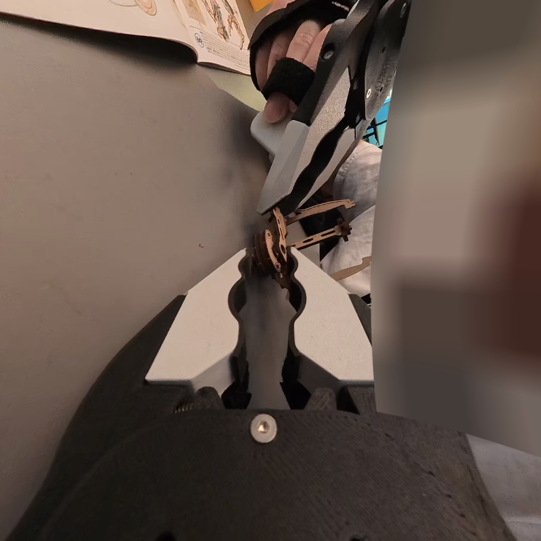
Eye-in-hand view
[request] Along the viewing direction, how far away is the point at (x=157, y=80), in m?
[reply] It's roughly 0.133 m from the lens.
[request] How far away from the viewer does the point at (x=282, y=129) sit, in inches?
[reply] Around 6.5 in.
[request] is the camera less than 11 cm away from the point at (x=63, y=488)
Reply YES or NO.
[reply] YES
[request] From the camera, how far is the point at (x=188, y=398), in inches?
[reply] Approximately 2.5 in.
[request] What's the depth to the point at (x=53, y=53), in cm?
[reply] Maybe 8.8 cm.
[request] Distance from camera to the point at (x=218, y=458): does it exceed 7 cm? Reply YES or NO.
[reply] NO
